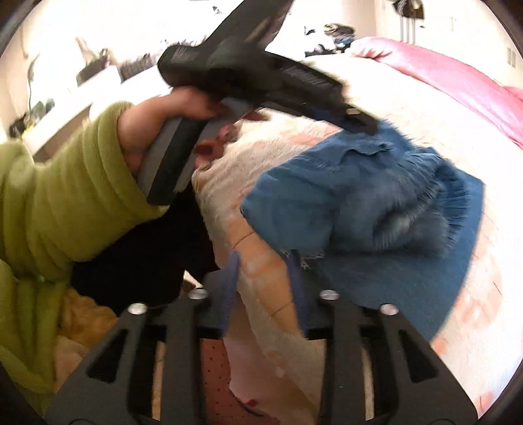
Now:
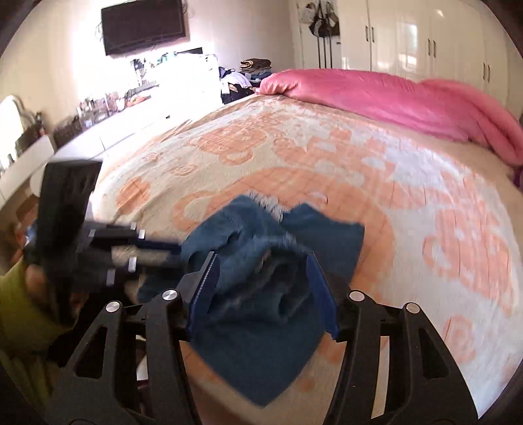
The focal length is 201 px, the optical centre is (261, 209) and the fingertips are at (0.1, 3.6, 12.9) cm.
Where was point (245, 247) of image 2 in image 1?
[409, 159]
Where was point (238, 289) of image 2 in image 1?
[409, 206]
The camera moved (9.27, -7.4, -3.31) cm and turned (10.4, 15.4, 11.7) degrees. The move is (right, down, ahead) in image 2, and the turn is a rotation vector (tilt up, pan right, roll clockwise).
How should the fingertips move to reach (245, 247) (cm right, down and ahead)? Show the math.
In image 1: (409, 159)
Lens distortion: too large to triangulate
Depth ≈ 19.9 cm
Right of the camera = (x - centre x) × depth / focal length = (245 - 261) × 19.9 / 201 = -1.6 cm
Down from the camera = (y - centre y) × depth / focal length = (247 - 209) × 19.9 / 201 = 3.8 cm
Offset = (right, down, depth) - fingertips = (-1.6, 3.8, 19.9) - (0.1, 3.6, 12.9) = (-1.7, 0.2, 7.0) cm
Would the fingertips close on that exact spot? no
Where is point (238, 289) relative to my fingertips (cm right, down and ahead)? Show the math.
In image 1: (409, 206)
Lens distortion: too large to triangulate
Depth ≈ 17.1 cm
Right of the camera ≈ -2.1 cm
Down from the camera ≈ 7.3 cm
Offset = (right, down, depth) - fingertips = (-2.1, 7.3, 17.1) - (0.1, 3.6, 12.9) = (-2.2, 3.7, 4.2) cm
Would the fingertips close on that exact spot? no
